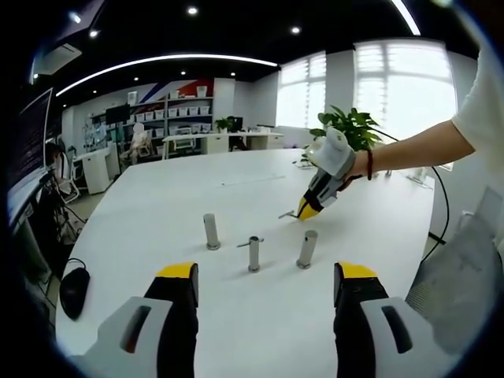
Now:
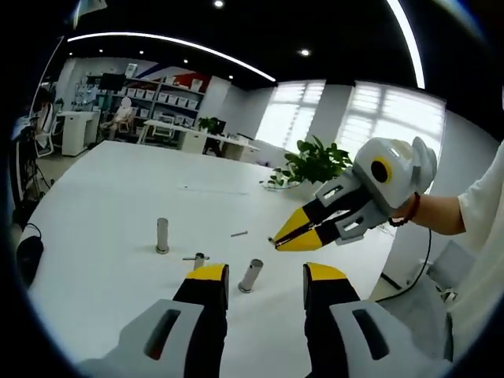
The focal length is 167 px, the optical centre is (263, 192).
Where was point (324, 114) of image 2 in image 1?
[335, 83]
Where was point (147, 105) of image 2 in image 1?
[160, 124]
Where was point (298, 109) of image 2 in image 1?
[308, 86]
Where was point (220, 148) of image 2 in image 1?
[245, 143]
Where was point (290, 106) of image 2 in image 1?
[300, 85]
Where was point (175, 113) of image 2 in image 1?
[190, 123]
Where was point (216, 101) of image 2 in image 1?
[226, 101]
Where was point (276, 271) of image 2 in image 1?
[329, 242]
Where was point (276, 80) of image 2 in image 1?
[277, 64]
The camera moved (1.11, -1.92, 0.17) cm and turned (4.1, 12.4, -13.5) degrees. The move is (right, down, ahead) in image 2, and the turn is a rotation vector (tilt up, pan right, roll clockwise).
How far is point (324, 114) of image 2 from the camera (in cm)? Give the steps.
In image 1: (335, 83)
Lens distortion: too large to triangulate
Depth by eye ≈ 271.1 cm
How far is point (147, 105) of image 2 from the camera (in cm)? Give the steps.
In image 1: (160, 124)
Lens distortion: too large to triangulate
Depth by eye ≈ 343.1 cm
